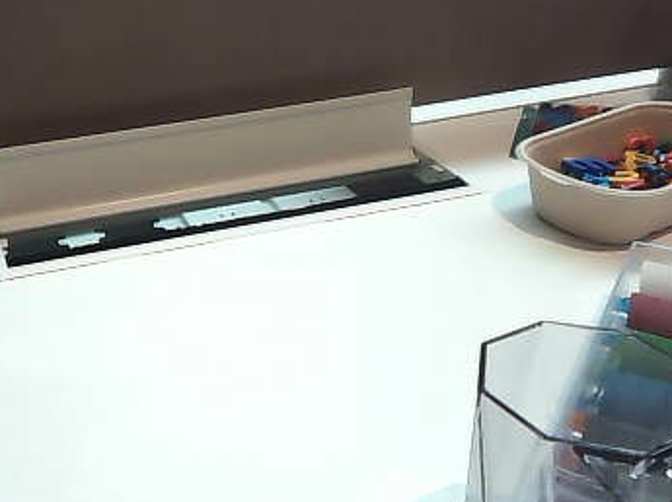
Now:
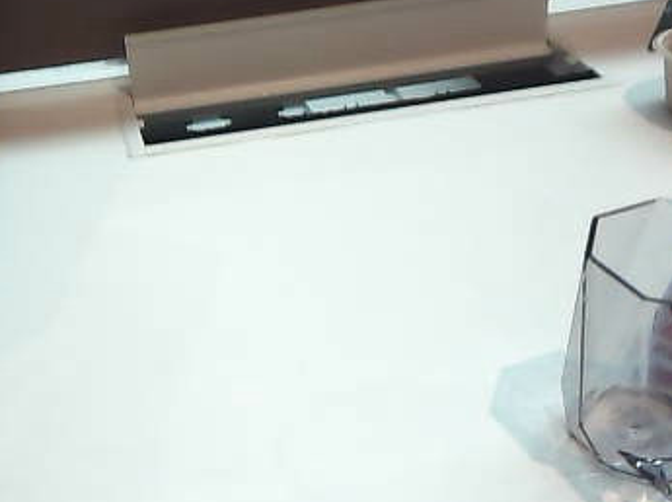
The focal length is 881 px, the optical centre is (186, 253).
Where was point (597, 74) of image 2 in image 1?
[464, 182]
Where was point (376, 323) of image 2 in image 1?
[262, 461]
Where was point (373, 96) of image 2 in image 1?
[249, 207]
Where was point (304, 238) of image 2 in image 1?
[181, 365]
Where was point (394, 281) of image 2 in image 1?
[279, 410]
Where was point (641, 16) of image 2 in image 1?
[500, 124]
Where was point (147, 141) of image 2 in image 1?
[10, 262]
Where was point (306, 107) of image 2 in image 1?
[183, 220]
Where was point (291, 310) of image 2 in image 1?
[168, 450]
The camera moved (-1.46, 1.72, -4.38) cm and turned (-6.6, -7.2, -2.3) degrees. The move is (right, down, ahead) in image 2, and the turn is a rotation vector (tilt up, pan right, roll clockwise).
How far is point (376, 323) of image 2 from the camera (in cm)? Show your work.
In image 1: (262, 461)
Lens distortion: small
Without the rotation = (262, 461) rotated by (6.6, 7.2, 2.3) degrees = (366, 364)
Parallax in y = 364 - 323 = 41 px
Pixels from centre = 364 - 253 = 111 px
Depth = (focal length × move down - pixels from centre × move ahead) / parallax = (881 × 1.72 - 111 × (-4.38)) / 41 = (1515.32 - (-486.18)) / 41 = 2001.5 / 41 = 48.8 cm
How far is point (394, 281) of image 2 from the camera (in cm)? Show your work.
In image 1: (279, 410)
Lens distortion: small
Without the rotation = (279, 410) rotated by (6.6, 7.2, 2.3) degrees = (387, 315)
Parallax in y = 315 - 281 = 34 px
Pixels from centre = 315 - 253 = 62 px
Depth = (focal length × move down - pixels from centre × move ahead) / parallax = (881 × 1.72 - 62 × (-4.38)) / 34 = (1515.32 - (-271.56)) / 34 = 1786.88 / 34 = 52.6 cm
